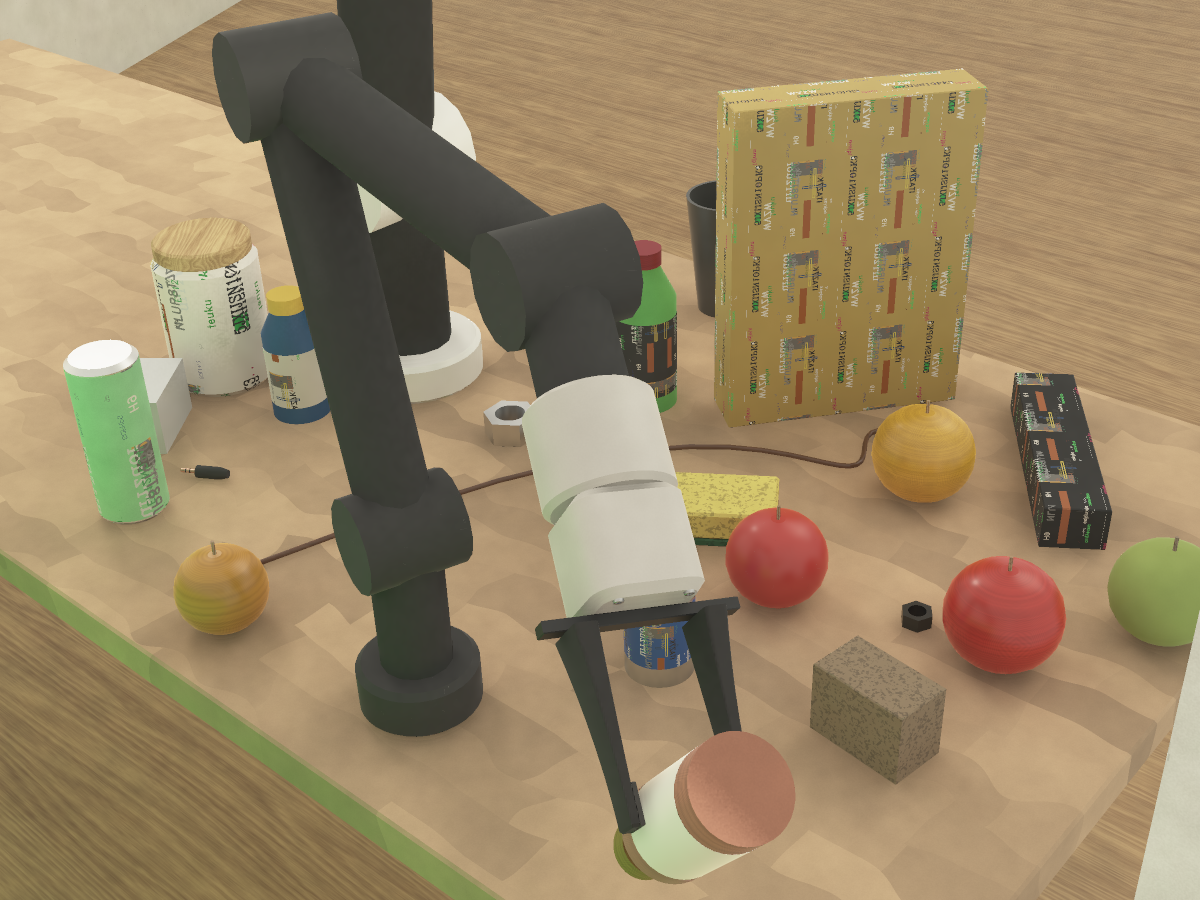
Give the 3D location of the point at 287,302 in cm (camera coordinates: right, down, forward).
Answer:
(-25.1, -11.9, 121.2)

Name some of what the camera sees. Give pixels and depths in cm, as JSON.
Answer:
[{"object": "plug", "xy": [208, 472], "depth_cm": 118.6}, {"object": "nut", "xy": [916, 616], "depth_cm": 100.3}]

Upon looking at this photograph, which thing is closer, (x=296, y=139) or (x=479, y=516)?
(x=296, y=139)

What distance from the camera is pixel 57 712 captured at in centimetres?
204.3

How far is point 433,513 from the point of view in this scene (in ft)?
2.864

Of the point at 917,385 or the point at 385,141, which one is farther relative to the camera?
the point at 917,385

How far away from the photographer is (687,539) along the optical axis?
2.204 feet

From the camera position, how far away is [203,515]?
1.149 m

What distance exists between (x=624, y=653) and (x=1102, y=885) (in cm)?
101.4

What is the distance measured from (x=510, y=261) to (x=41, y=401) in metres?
0.748

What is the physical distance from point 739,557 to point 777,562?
2.7cm

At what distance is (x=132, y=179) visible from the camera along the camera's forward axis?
1.747 meters

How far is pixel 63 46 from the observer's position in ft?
13.653

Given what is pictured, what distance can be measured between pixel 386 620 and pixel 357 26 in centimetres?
48.0

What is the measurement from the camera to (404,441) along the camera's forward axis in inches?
34.10

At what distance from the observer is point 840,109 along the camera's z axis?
1108mm

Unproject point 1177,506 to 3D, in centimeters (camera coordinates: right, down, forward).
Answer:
(42.9, 4.2, 112.0)
